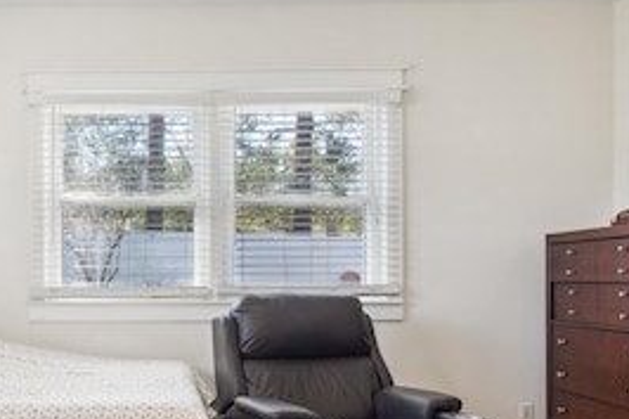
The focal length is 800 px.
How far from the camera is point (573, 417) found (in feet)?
13.4

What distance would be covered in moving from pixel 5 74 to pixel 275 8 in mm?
1462

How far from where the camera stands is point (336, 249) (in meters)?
4.38

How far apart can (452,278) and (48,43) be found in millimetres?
2454

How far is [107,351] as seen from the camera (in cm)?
404

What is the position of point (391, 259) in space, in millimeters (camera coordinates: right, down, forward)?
(376, 265, 4372)

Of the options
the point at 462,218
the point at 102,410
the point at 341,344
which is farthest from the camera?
the point at 462,218

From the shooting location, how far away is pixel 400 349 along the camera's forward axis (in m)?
4.37

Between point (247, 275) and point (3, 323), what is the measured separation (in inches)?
51.4

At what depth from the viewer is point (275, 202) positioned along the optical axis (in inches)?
170

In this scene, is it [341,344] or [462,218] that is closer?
[341,344]

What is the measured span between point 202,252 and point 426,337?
1256 mm

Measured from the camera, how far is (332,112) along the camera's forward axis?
441cm

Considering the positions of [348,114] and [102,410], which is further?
[348,114]

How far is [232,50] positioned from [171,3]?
404mm

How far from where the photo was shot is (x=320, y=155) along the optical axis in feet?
14.4

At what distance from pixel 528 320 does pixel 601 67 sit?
4.54 ft

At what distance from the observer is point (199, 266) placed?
4.21 m

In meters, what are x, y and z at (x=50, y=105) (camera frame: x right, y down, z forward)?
(-1.37, -0.55, 4.06)

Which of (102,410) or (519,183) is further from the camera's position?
(519,183)

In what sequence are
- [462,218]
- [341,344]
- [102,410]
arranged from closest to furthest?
1. [102,410]
2. [341,344]
3. [462,218]

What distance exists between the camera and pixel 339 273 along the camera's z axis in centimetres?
437

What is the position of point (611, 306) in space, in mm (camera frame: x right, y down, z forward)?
(1241, 430, 3817)
